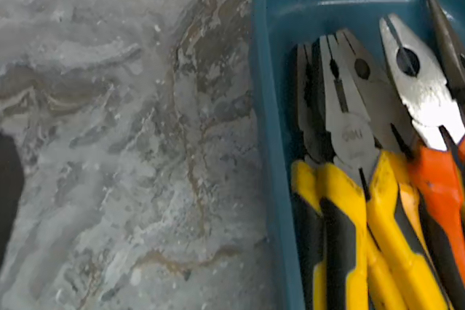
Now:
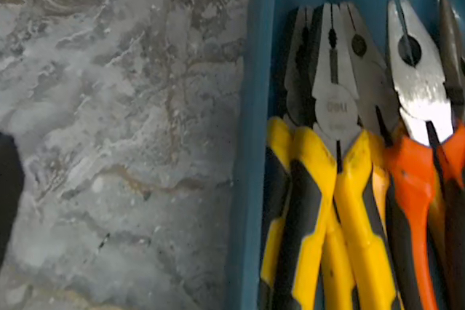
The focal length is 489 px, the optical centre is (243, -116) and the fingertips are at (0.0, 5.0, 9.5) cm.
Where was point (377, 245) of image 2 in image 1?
[419, 263]
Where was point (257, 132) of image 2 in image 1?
[279, 180]
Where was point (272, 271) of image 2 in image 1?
out of view
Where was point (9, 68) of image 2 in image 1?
[26, 181]
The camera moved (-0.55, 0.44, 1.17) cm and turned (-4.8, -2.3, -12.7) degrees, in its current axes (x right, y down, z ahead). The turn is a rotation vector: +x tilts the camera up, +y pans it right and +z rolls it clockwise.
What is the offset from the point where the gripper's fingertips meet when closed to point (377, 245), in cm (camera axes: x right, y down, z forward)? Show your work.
Match in image 1: (419, 263)
Lens distortion: small, but non-square pixels can throw off triangulation
Depth by eye: about 19.5 cm
Right of the camera: about 5.3 cm
Down from the camera: about 13.5 cm
Offset = (right, down, depth) - fingertips = (5.3, 13.5, 19.5) - (0.0, 5.0, 9.5) = (5.3, 8.5, 10.0) cm
Is that point where the fingertips would close? no
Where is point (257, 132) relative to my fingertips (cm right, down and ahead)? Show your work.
Match in image 1: (279, 180)
Lens distortion: small, but non-square pixels can throw off triangulation
Depth by eye: about 17.8 cm
Right of the camera: about 0.5 cm
Down from the camera: about 8.5 cm
Offset = (right, down, depth) - fingertips = (0.5, 8.5, 17.8) - (0.0, 5.0, 9.5) = (0.5, 3.5, 8.3) cm
Is that point where the fingertips would close? no
